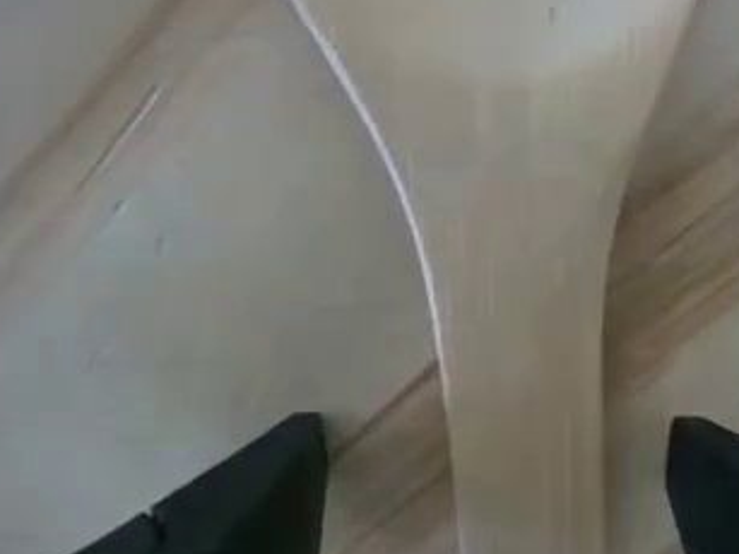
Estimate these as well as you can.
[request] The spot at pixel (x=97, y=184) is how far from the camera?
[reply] 3.5 in
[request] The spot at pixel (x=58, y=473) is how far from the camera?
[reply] 3.8 in
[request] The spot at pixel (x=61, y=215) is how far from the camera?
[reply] 3.6 in
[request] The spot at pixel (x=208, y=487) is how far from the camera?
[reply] 2.8 in
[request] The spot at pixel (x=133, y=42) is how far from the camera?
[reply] 3.4 in
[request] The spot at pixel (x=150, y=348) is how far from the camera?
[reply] 3.7 in
